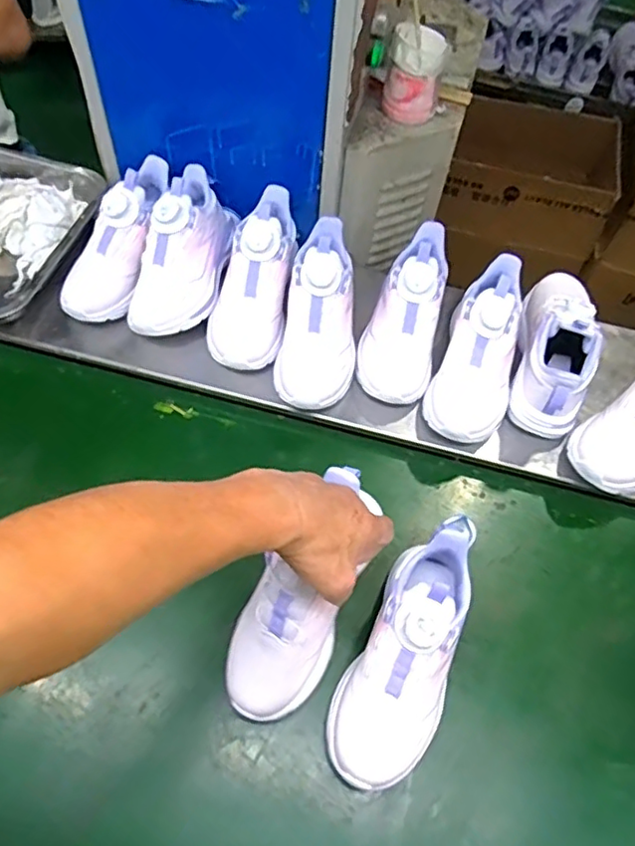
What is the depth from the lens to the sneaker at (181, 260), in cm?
70.8
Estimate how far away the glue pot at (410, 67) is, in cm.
68.3
